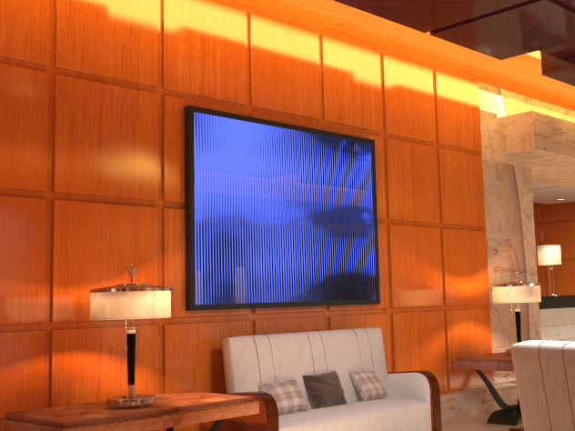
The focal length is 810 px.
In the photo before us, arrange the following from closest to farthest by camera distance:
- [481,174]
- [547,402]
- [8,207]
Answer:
[547,402], [8,207], [481,174]

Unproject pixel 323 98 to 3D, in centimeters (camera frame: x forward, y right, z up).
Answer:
(684, 31, 100)

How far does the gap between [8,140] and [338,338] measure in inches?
112

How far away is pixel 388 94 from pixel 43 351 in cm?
393

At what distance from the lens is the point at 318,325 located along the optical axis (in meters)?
6.54

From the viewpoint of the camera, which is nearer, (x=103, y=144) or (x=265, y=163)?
(x=103, y=144)

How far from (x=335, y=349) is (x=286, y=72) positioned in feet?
7.41

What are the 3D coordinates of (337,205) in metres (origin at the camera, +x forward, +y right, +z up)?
(6.75, 0.43, 0.09)

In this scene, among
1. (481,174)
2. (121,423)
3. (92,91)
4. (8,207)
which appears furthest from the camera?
(481,174)

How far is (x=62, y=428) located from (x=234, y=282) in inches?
80.4

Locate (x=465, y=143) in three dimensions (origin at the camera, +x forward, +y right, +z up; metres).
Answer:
(8.20, 1.84, 0.75)

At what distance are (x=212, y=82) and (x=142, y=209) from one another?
1.16 metres

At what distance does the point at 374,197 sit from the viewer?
23.2ft

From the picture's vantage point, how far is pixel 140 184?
5541mm

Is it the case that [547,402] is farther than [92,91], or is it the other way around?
[92,91]

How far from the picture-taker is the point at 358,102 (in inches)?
281

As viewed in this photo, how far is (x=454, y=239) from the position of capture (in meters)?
7.91

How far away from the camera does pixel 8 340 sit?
191 inches

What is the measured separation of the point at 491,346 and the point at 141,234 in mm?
4249

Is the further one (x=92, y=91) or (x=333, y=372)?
(x=333, y=372)

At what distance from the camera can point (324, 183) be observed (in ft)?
21.9

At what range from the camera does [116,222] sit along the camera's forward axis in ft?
17.7

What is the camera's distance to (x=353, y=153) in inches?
273
